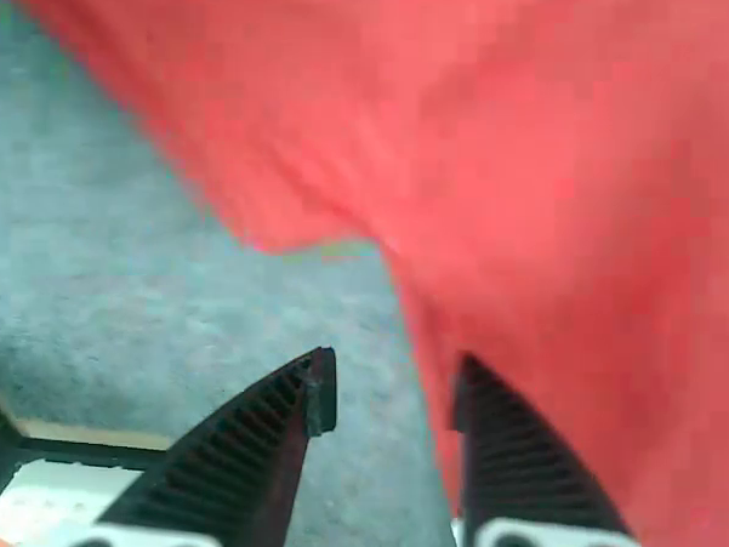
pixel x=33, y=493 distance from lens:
209 millimetres
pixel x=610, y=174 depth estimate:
178 millimetres
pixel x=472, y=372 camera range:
120 millimetres
